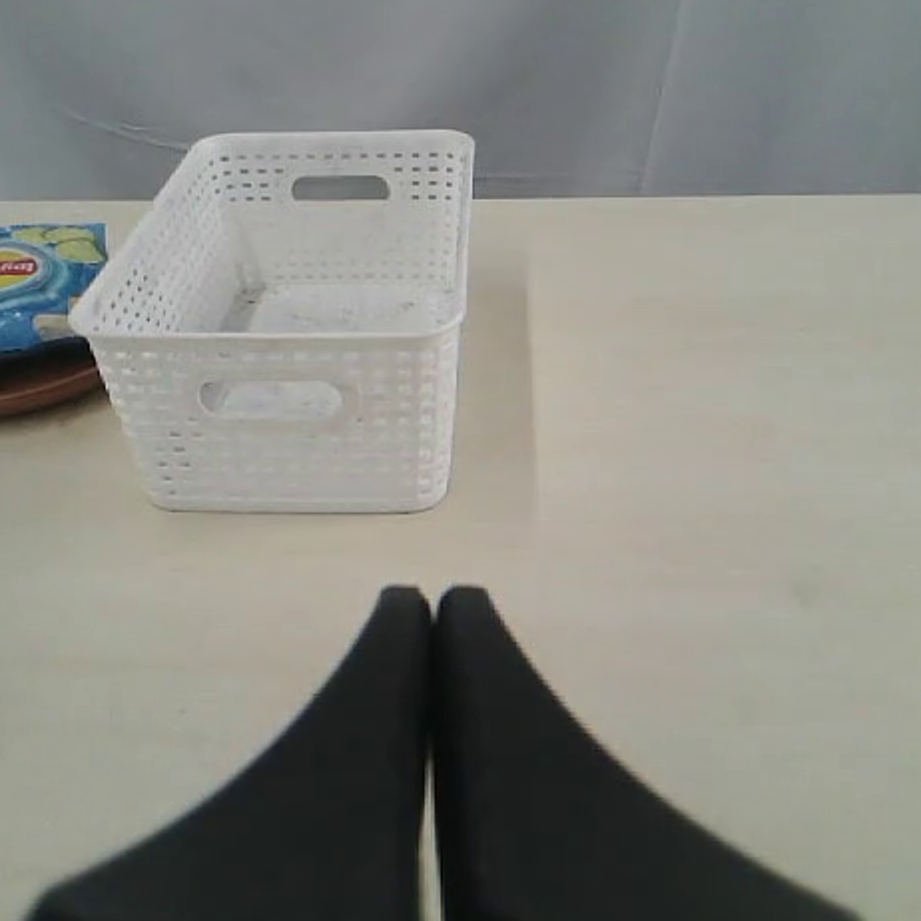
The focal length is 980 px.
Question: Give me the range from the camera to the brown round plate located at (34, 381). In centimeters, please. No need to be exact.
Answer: Approximately 48 centimetres.

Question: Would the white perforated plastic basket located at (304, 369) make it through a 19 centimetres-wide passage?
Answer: yes

